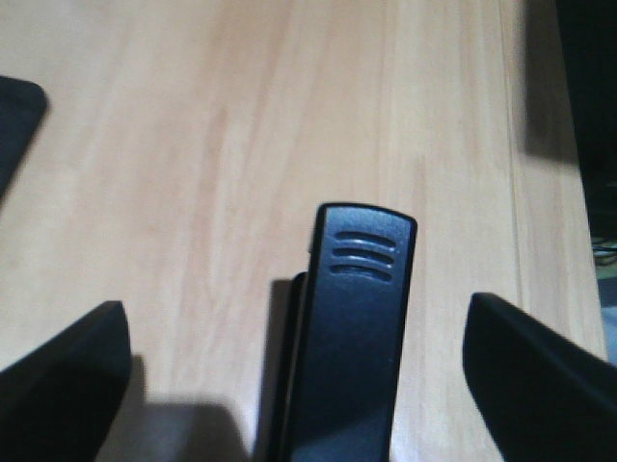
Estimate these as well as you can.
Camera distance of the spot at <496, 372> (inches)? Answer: around 4.2 in
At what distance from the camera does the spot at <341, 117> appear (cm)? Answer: around 27.3 cm
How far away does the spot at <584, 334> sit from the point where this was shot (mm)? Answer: around 225 mm
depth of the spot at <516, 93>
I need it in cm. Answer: around 28.8 cm
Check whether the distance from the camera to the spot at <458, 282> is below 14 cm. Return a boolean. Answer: false
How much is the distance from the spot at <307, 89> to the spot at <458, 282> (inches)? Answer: around 5.5 in
